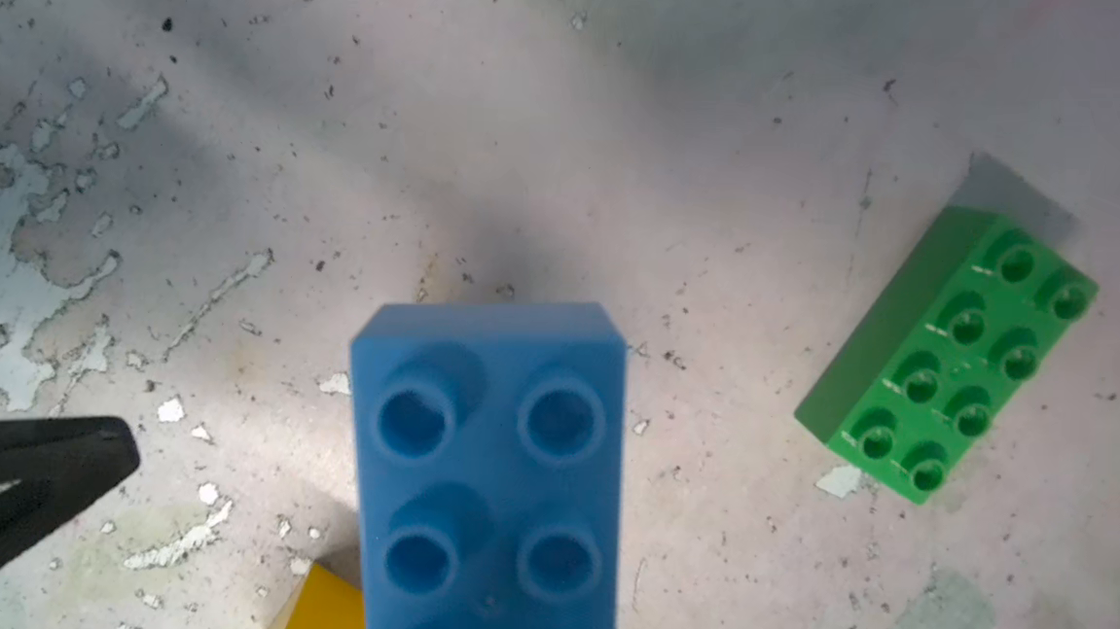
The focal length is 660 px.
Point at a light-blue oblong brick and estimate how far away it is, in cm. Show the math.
Location: (487, 497)
Edge pixels: (363, 599), (616, 598)
Size in the image = sqrt((616 - 363)^2 + (599 - 598)^2) = 253 px
Actual size: about 3.2 cm
Distance = focal length * actual size / size in the image = 660 * 3.2 / 253 = 8.3 cm
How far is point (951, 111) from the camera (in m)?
0.167
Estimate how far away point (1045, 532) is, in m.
0.195
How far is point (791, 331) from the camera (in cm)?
18.2
